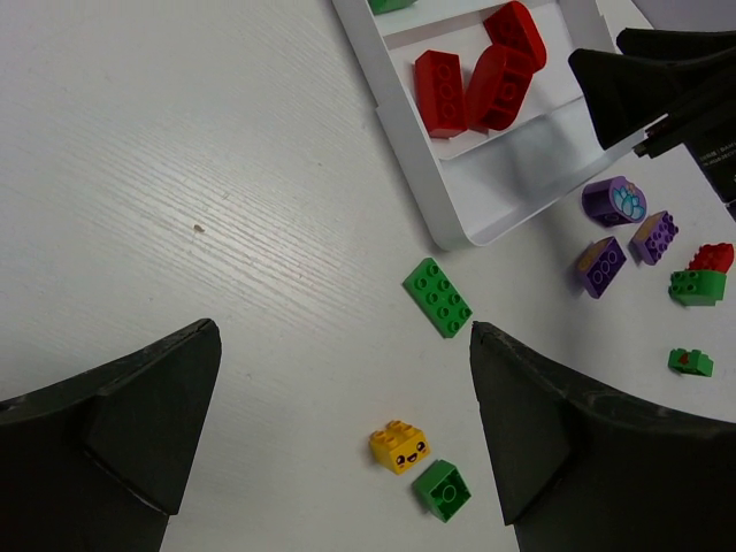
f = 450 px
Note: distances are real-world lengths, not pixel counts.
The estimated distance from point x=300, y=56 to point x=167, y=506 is 32 cm.
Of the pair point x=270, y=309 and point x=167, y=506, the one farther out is point x=270, y=309.
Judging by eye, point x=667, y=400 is 53 cm from the camera.
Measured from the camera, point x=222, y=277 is 30 cm away.
